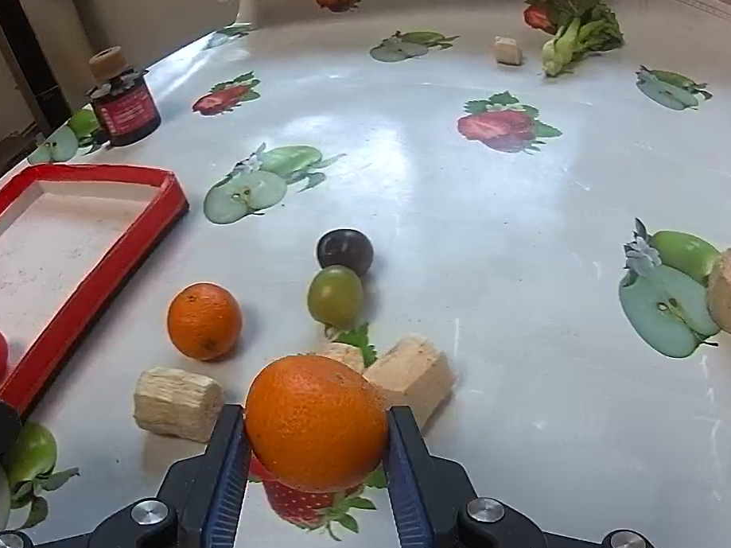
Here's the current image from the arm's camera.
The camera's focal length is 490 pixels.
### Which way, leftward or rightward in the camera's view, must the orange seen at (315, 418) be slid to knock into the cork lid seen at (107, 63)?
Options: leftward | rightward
leftward

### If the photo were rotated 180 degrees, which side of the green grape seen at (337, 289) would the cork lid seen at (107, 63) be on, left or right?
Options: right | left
right

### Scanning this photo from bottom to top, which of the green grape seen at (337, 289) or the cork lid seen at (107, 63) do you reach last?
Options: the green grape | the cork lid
the cork lid

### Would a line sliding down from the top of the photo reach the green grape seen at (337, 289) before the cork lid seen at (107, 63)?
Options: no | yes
no

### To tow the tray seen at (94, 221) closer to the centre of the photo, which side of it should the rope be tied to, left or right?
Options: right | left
right

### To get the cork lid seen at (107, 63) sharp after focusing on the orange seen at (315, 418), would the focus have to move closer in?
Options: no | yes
no

